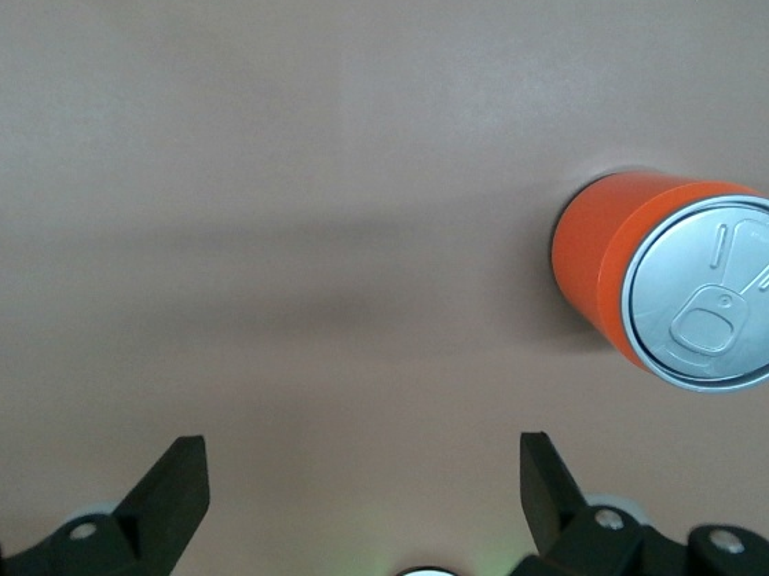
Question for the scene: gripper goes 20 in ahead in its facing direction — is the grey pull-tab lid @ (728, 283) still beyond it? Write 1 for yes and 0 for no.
0

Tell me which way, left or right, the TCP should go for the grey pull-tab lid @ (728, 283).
right

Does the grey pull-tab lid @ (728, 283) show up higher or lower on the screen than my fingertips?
higher

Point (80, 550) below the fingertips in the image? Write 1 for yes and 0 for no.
1

